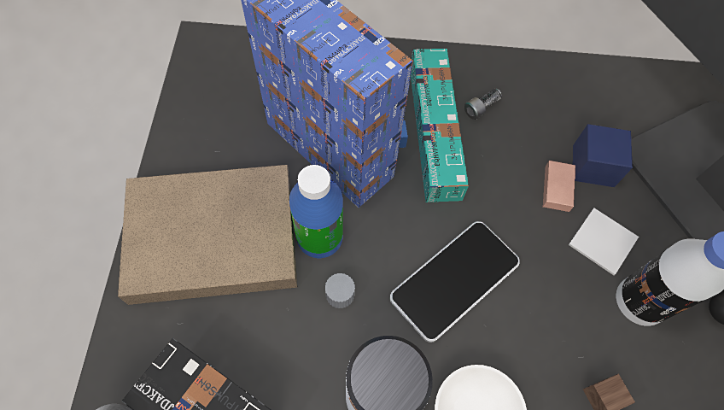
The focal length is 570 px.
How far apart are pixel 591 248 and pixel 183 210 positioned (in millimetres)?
463

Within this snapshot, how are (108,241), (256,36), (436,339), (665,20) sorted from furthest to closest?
(108,241) → (665,20) → (436,339) → (256,36)

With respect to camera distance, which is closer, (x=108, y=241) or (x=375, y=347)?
(x=375, y=347)

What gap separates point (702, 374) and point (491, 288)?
234 millimetres

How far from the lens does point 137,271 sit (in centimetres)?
59.7

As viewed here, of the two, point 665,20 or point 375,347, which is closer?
point 375,347

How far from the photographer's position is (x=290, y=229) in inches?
24.49

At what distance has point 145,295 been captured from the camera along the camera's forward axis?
1.938ft

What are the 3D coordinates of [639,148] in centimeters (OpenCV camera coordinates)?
(34.4, -7.1, 70.6)

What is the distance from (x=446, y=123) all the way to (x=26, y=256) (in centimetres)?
134.4

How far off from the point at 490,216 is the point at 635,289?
0.565 ft

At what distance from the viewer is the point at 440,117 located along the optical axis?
2.239 feet

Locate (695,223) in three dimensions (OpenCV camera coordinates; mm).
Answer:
(389, 21, 664)

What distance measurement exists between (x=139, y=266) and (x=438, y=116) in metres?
0.377

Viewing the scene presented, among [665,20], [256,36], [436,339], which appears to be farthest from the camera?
[665,20]

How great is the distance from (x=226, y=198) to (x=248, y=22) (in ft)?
0.634

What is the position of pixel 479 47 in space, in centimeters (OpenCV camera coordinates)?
(16.1, -21.7, 78.2)

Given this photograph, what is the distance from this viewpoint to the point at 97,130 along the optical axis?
5.626 ft

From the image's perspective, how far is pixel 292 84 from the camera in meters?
0.573

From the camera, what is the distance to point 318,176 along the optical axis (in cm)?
53.0

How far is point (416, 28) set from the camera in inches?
75.72

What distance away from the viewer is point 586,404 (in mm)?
582

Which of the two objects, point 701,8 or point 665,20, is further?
point 665,20
